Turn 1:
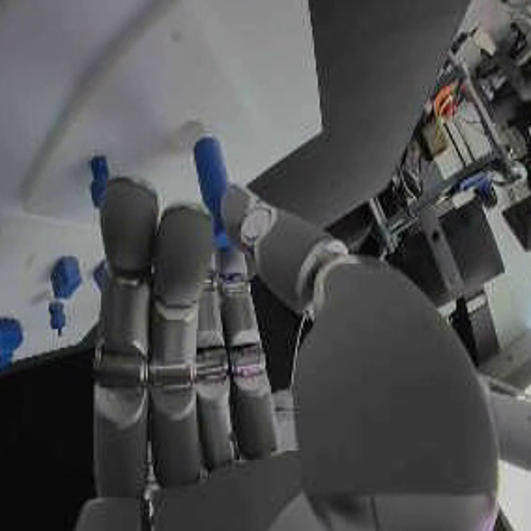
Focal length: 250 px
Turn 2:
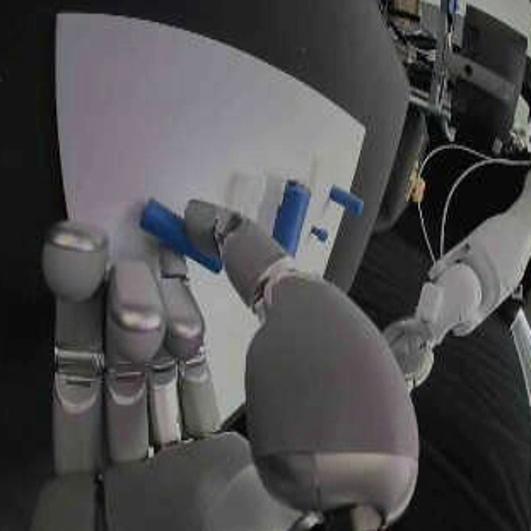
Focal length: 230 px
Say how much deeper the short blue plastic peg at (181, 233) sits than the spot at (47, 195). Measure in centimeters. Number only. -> 4.7
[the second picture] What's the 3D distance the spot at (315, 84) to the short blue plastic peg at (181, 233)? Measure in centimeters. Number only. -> 18.0
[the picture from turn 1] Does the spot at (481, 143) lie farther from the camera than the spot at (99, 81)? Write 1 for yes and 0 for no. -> 1
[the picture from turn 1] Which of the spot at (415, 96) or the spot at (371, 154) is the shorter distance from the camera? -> spot at (415, 96)
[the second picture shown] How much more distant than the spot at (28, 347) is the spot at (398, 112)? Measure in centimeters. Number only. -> 42.0
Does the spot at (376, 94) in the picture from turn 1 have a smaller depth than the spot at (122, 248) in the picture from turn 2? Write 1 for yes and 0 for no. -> 0
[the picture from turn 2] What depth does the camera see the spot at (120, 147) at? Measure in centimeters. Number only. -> 9.4
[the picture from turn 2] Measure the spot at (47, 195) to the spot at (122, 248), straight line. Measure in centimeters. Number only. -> 4.8
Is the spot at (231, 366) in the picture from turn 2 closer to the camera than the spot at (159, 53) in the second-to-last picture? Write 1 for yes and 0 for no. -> 0
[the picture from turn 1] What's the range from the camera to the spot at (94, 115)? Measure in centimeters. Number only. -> 8.9
